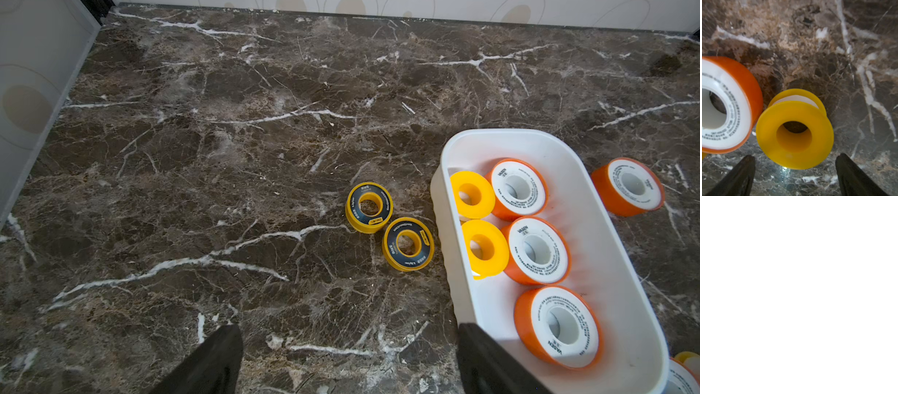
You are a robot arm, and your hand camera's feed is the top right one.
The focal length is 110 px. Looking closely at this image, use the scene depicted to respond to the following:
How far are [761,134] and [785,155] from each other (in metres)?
0.03

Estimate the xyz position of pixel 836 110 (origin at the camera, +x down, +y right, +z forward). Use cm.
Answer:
(1.0, 3.3, 10.2)

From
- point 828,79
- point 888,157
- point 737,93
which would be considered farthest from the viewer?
point 888,157

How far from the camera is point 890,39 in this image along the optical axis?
0.274 ft

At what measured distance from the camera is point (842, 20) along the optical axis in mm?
80

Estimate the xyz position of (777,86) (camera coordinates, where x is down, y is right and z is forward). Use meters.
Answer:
(-0.010, -0.019, 0.096)

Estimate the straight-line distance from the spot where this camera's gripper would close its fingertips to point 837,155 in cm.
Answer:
5.0

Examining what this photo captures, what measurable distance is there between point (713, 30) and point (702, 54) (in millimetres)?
22

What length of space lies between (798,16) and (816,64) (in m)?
0.04

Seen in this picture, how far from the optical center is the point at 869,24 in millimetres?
81

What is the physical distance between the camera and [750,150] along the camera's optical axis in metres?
0.12

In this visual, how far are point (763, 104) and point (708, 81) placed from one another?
42 mm

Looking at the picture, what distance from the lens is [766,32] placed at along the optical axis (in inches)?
3.24

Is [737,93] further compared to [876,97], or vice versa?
[876,97]

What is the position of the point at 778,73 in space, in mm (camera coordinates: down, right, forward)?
(-19, -18, 92)

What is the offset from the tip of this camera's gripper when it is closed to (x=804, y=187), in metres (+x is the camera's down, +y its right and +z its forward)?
(0.052, 0.009, 0.040)

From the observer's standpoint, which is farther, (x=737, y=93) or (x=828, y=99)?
(x=828, y=99)

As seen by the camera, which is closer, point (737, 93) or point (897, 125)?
point (737, 93)

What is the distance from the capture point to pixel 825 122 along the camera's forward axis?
7.6cm

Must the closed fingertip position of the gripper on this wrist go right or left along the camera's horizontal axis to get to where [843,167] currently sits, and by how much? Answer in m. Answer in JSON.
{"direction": "right", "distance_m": 0.037}

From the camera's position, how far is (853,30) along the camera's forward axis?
0.08 metres

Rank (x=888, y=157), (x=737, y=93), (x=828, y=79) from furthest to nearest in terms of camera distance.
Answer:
(x=888, y=157) > (x=828, y=79) > (x=737, y=93)

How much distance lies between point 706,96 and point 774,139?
7.1cm

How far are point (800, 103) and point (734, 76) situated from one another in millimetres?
46

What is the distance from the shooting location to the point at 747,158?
84 millimetres

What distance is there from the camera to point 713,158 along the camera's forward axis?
12.4cm

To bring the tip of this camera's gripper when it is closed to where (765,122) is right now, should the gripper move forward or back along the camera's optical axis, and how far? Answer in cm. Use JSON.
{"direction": "back", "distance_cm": 1.7}
